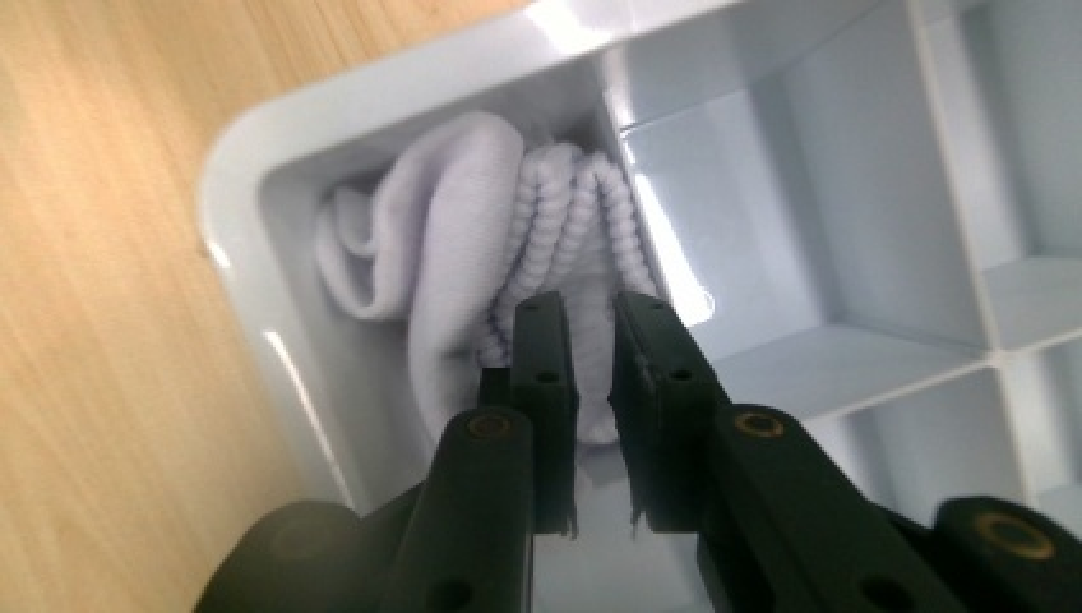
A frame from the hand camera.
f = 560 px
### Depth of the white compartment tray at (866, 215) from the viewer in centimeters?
14.6

